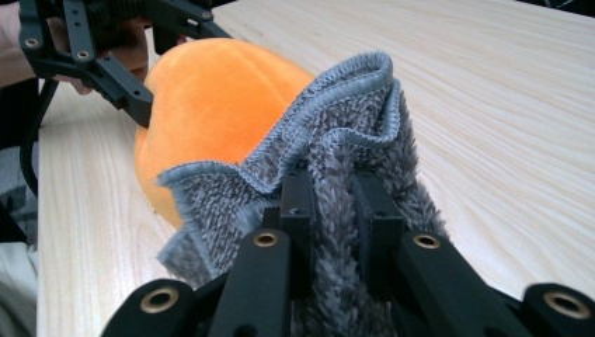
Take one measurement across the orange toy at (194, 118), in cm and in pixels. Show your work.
Real span ≈ 9.3 cm
Edges: (139, 180), (258, 46)
Span in pixels = √((258 - 139)² + (180 - 46)²) = 179 px
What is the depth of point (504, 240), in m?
0.180
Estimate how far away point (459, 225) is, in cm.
19.0
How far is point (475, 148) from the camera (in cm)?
23.4
